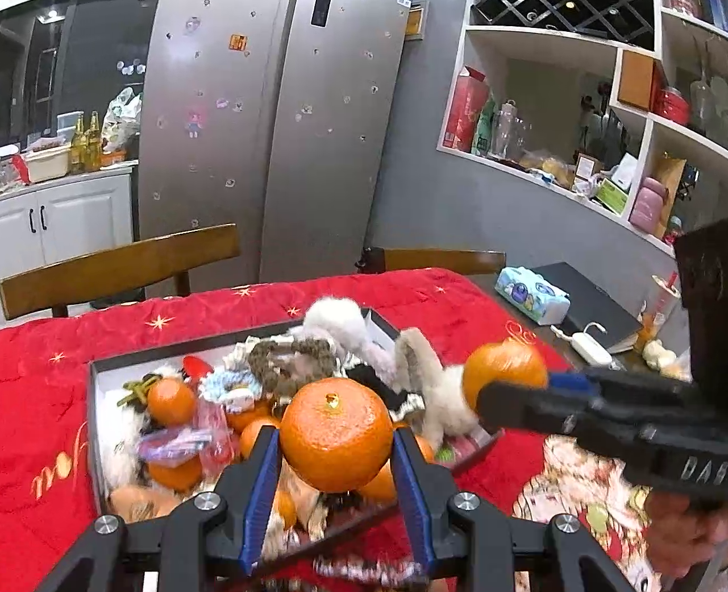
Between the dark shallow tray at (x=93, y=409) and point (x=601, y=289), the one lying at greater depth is point (x=601, y=289).
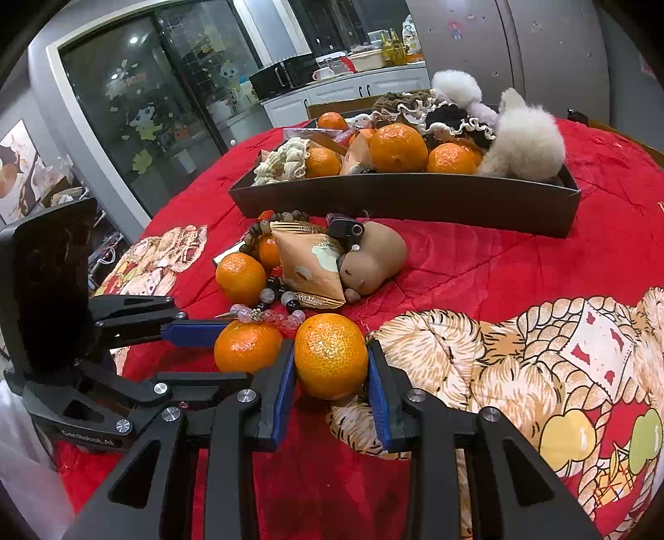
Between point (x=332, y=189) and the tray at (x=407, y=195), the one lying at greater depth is point (x=332, y=189).
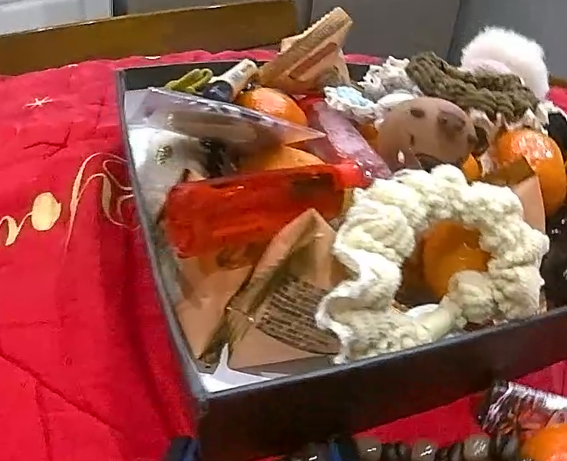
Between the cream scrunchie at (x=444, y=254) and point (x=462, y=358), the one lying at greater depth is the cream scrunchie at (x=444, y=254).
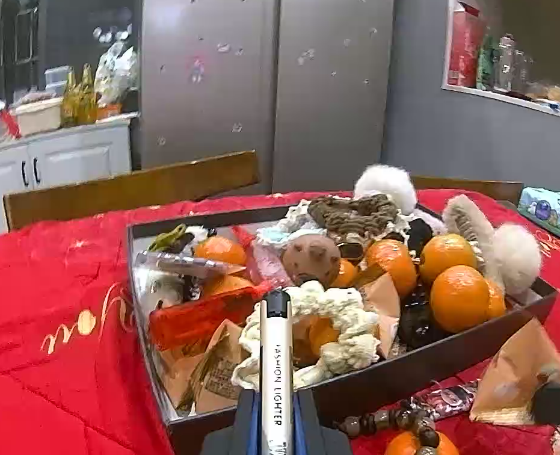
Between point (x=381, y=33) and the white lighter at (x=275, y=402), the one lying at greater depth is point (x=381, y=33).
